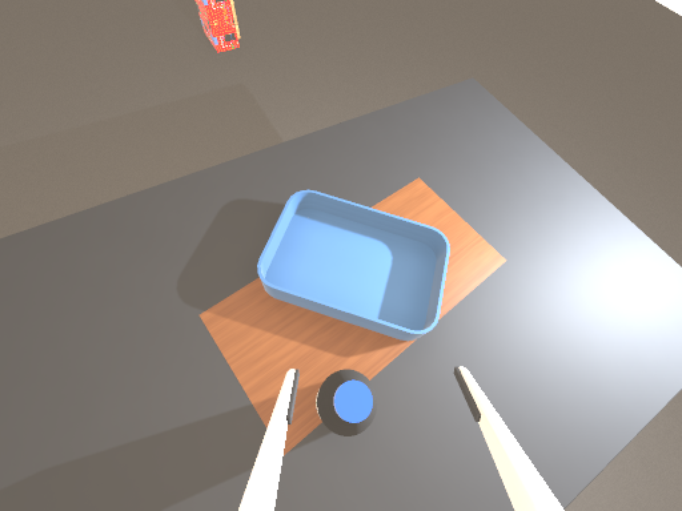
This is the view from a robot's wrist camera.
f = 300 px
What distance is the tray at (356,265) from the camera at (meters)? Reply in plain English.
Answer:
The tray at (356,265) lies at roughly 0.454 meters from the camera.
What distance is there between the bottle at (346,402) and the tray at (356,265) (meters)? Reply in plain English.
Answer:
The real-world distance between the bottle at (346,402) and the tray at (356,265) is approximately 0.242 meters.
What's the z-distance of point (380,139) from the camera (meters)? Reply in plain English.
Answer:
Measured from the camera, point (380,139) is 0.580 meters away.
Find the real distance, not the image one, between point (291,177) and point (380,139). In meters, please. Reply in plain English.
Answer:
The segment joining point (291,177) and point (380,139) has a length of 0.194 meters.
